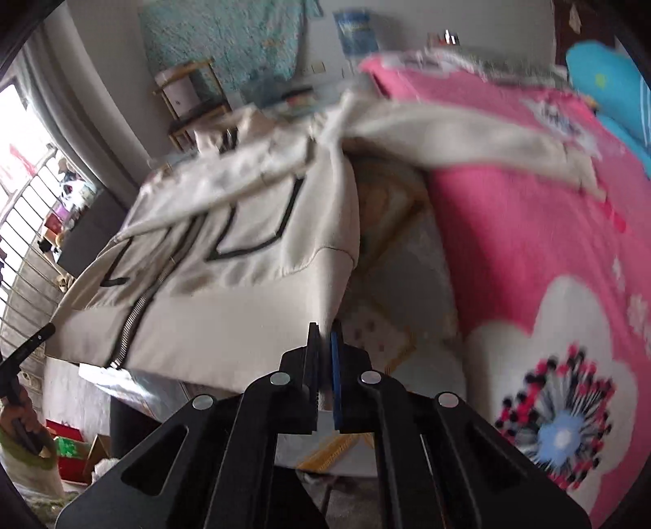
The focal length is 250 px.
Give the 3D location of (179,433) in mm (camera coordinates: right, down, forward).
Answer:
(-41, 47, 51)

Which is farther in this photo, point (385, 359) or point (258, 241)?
point (258, 241)

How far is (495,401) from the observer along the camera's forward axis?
14.1 cm

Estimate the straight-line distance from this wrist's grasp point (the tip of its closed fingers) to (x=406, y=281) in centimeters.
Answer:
10.5

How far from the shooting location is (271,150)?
1.250 ft

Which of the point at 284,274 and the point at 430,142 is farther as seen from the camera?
the point at 430,142

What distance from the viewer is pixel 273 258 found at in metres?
0.250

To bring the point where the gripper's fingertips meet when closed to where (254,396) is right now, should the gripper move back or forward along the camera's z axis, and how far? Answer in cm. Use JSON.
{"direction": "back", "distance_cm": 6.2}

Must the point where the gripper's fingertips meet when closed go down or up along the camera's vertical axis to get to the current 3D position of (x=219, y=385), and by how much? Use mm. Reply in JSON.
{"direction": "down", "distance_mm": 43}

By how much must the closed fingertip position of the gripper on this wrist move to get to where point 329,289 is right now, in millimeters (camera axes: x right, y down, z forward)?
(3, -25, 9)

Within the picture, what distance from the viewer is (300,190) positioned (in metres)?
0.304

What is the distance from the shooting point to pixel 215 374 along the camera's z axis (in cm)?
15.6

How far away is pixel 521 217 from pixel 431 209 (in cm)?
9.9

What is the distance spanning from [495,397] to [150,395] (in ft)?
1.091

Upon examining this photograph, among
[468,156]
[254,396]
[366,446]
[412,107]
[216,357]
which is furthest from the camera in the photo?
[412,107]

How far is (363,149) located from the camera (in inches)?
12.00

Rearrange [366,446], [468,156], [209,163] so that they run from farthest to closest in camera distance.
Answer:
1. [209,163]
2. [468,156]
3. [366,446]

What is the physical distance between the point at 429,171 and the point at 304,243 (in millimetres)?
191

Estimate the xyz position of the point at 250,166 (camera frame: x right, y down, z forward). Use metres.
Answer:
(-0.117, -0.169, 0.374)

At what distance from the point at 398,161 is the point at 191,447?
13.07 inches

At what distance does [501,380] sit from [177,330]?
0.941 feet

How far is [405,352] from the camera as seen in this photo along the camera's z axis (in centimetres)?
17.3

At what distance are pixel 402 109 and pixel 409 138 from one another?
96mm

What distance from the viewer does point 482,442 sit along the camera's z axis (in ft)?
0.150

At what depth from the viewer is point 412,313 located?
0.616 ft

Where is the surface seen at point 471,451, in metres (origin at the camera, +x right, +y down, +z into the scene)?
(0.038, 0.047, 0.043)

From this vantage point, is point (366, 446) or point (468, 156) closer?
point (366, 446)
